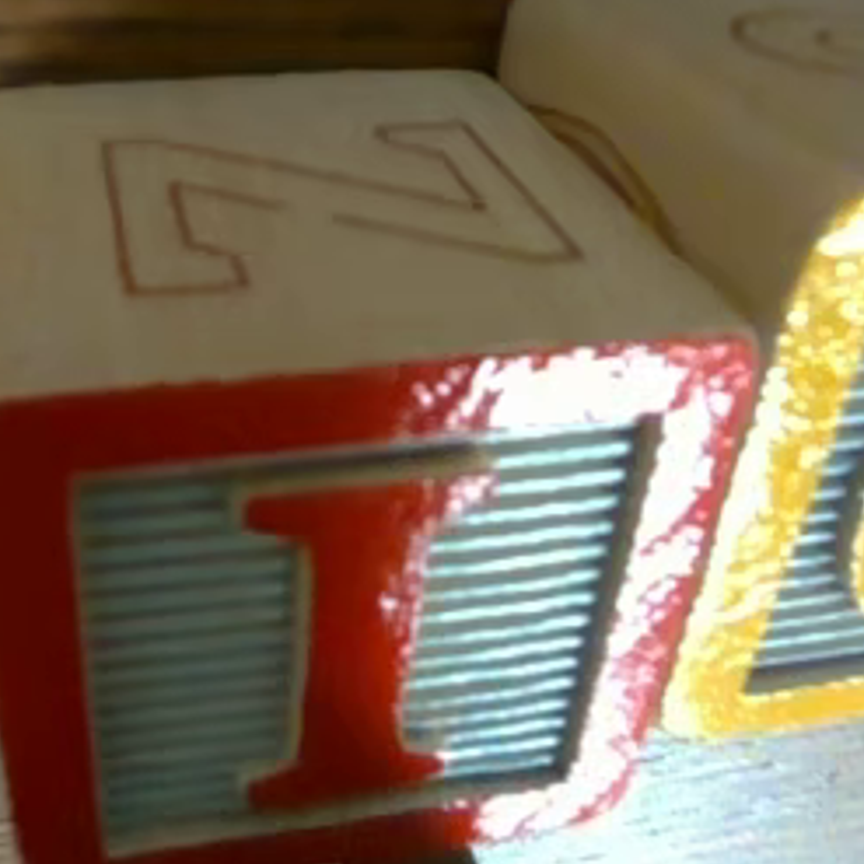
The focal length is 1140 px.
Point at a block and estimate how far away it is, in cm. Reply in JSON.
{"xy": [351, 376], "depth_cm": 3.7}
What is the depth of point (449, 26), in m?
0.06
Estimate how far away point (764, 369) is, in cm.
4.2
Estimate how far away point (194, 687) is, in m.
0.04
